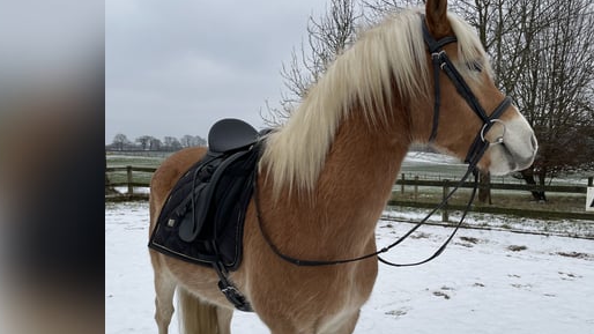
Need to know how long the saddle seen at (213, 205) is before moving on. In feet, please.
2.1 feet.
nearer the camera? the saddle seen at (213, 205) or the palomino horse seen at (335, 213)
The palomino horse.
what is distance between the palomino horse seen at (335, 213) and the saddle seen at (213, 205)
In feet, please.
2.0 feet.
